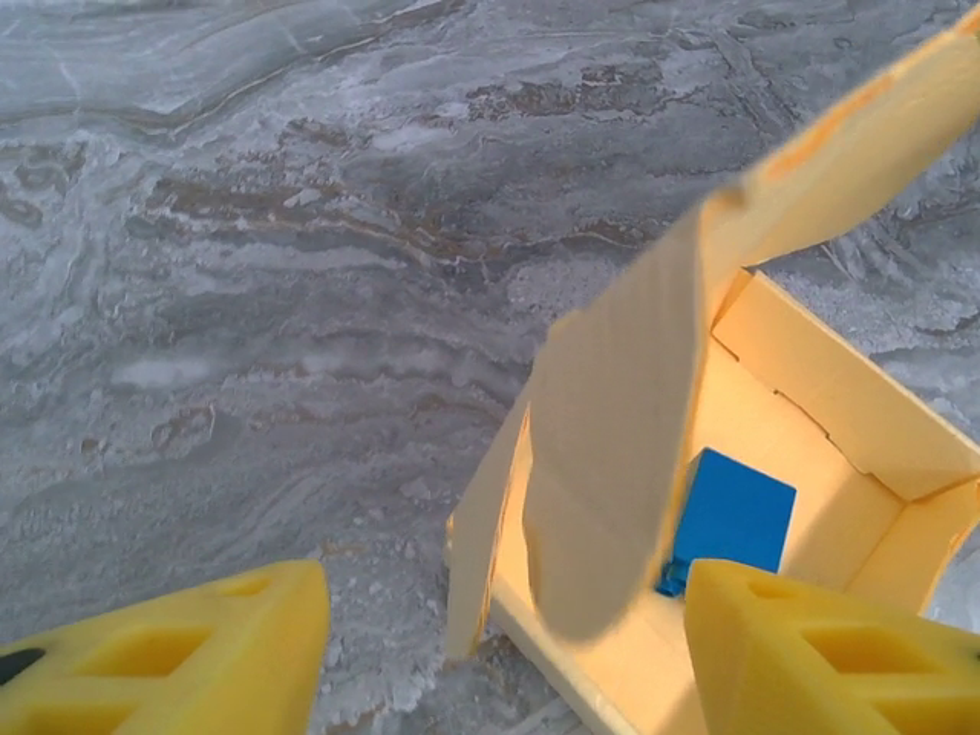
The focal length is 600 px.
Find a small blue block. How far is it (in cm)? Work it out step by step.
Pixel: (737, 513)
Opposite edges: (681, 520), (782, 549)
Size in the image = √((782 - 681)² + (549 - 520)²) = 105 px
True size ≈ 3.2 cm
Depth = focal length · true size / size in the image = 600 · 3.2 / 105 = 18.3 cm
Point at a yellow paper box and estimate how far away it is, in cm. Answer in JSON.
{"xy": [873, 452], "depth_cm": 22.4}
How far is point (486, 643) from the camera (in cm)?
19.0
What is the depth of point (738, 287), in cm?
23.0
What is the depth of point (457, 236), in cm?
26.7
